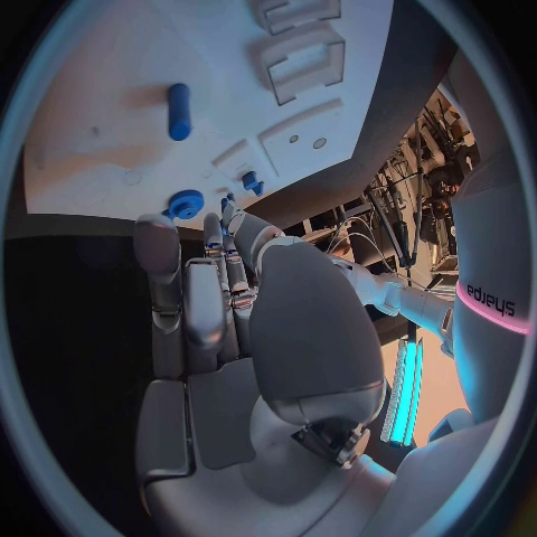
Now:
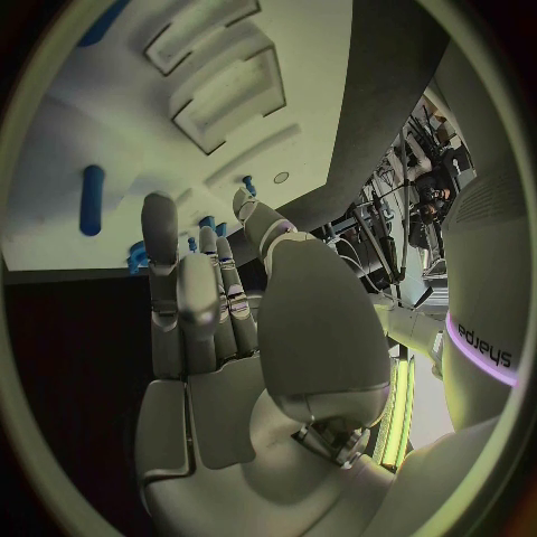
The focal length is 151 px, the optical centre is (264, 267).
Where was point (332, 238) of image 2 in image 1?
[345, 223]
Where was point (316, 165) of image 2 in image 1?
[346, 137]
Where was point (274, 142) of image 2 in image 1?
[322, 110]
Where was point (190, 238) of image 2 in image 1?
[229, 194]
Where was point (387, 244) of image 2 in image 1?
[400, 228]
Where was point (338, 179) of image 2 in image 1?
[361, 155]
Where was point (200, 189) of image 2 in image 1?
[252, 142]
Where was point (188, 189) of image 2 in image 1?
[243, 140]
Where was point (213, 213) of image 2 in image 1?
[256, 169]
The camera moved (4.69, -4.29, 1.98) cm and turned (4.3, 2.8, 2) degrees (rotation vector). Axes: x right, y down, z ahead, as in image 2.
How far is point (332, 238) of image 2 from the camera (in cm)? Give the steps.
Match in image 1: (345, 223)
Lens distortion: too large to triangulate
Depth ≈ 124.7 cm
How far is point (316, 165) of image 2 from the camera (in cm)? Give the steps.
Match in image 1: (346, 137)
Lens distortion: too large to triangulate
Depth ≈ 19.5 cm
